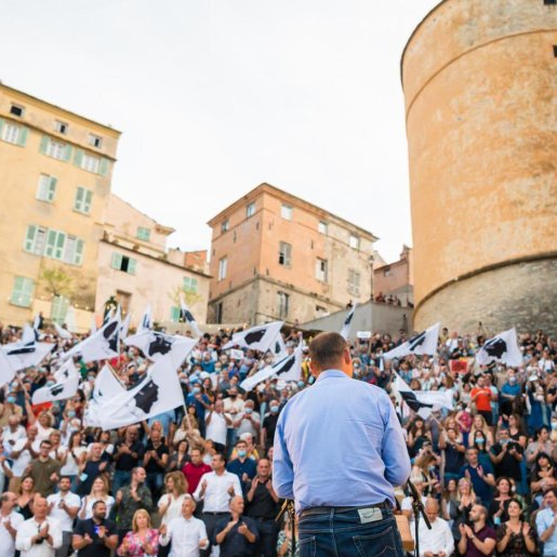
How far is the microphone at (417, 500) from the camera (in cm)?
344.3
